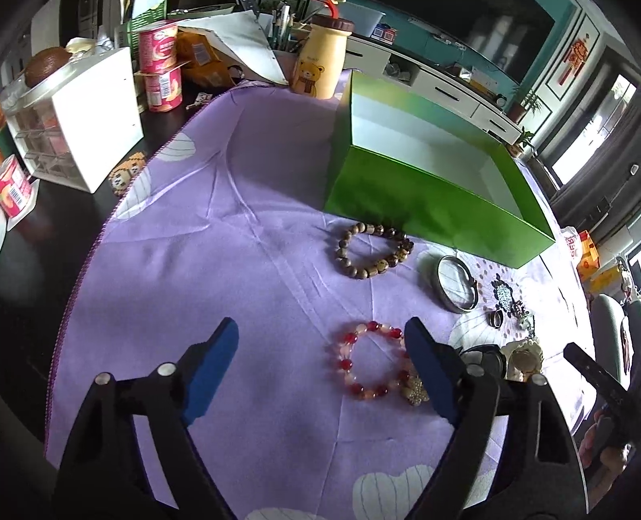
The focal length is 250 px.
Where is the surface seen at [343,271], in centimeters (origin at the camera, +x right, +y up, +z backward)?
(1.7, -0.9, -19.0)

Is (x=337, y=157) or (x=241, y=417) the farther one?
(x=337, y=157)

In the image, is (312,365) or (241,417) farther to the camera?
(312,365)

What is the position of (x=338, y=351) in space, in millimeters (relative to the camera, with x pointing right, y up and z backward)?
(12, -62, -159)

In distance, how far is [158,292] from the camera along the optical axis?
0.144 meters

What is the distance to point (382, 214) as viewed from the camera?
20.7 centimetres

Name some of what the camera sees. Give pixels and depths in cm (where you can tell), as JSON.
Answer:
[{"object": "brown wooden bead bracelet", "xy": [375, 250]}, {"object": "open green box", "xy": [421, 203], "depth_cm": 18.8}, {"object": "silver bangle", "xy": [457, 284]}, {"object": "purple flowered cloth", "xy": [224, 223], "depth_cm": 18.2}]

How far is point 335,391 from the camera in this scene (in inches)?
5.71

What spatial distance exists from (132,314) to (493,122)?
2.459m

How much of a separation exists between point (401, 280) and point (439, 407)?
141 mm

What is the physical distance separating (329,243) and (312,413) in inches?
5.04

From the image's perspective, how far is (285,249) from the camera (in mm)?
186

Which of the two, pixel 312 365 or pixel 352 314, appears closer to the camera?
pixel 312 365

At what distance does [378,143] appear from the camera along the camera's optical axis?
0.966 ft

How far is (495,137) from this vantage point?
1.707 m

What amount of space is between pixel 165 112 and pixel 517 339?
52.4 cm

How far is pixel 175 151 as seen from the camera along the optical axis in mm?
205

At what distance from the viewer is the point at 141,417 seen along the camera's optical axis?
0.331 feet
